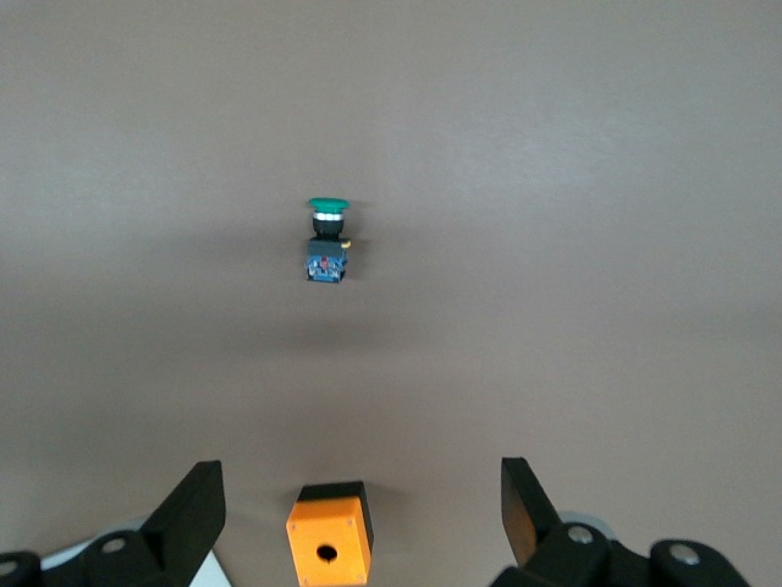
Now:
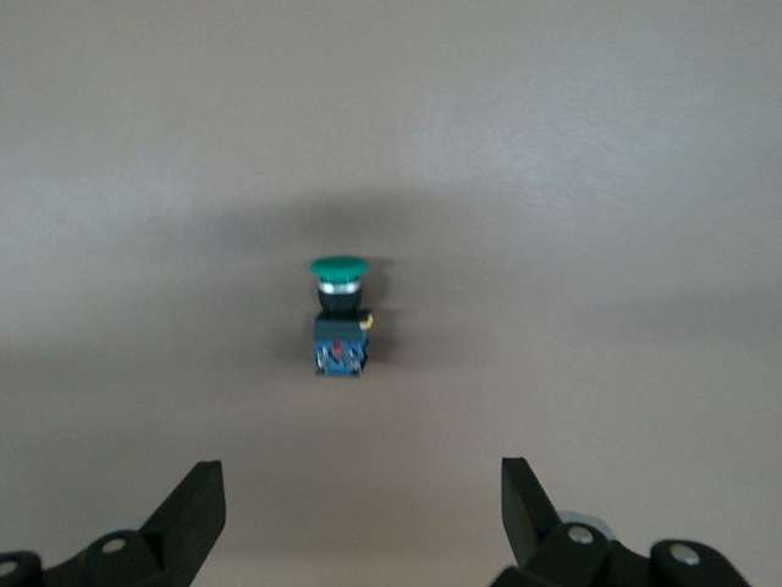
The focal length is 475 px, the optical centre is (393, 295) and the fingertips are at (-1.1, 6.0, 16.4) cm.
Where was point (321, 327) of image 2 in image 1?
[314, 244]
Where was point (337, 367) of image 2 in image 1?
[323, 275]
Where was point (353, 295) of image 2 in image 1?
[338, 222]
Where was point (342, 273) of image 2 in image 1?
[332, 205]
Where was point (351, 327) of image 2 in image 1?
[335, 245]
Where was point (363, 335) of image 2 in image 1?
[343, 254]
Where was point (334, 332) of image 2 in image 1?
[322, 248]
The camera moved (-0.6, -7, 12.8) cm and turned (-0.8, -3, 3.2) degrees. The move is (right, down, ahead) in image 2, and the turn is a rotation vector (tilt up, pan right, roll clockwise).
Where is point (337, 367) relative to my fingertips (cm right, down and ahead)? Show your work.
In image 1: (323, 275)
Lens distortion: small
Without the rotation = (323, 275) rotated by (0.8, 3, -3.2) degrees = (347, 272)
Disparity in y = 272 - 367 = -95 px
Pixels from centre = 272 - 295 = -23 px
Depth = (focal length * move down - pixels from centre * move ahead) / disparity = (475 * (-7) - (-23) * 12.8) / (-95) = (-3325 - (-294.4)) / (-95) = -3030.6 / (-95) = 31.9 cm
Right of the camera = (x - centre x) * depth / focal length = (337 - 393) * 31.9 / 475 = -3.8 cm
Down from the camera = (y - centre y) * depth / focal length = (367 - 295) * 31.9 / 475 = 4.8 cm
Offset = (right, down, depth) - fingertips = (-3.8, 4.8, 31.9) - (-1.1, 6.0, 16.4) = (-2.7, -1.2, 15.5) cm
Would closing now pinch that exact spot? no
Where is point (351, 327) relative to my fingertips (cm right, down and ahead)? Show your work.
In image 1: (335, 245)
Lens distortion: small
Without the rotation = (335, 245) rotated by (0.8, 3, -3.2) degrees = (357, 241)
Disparity in y = 241 - 327 = -86 px
Pixels from centre = 241 - 295 = -54 px
Depth = (focal length * move down - pixels from centre * move ahead) / disparity = (475 * (-7) - (-54) * 12.8) / (-86) = (-3325 - (-691.2)) / (-86) = -2633.8 / (-86) = 30.6 cm
Right of the camera = (x - centre x) * depth / focal length = (351 - 393) * 30.6 / 475 = -2.7 cm
Down from the camera = (y - centre y) * depth / focal length = (327 - 295) * 30.6 / 475 = 2.1 cm
Offset = (right, down, depth) - fingertips = (-2.7, 2.1, 30.6) - (-1.1, 6.0, 16.4) = (-1.6, -3.9, 14.2) cm
Would closing now pinch that exact spot? no
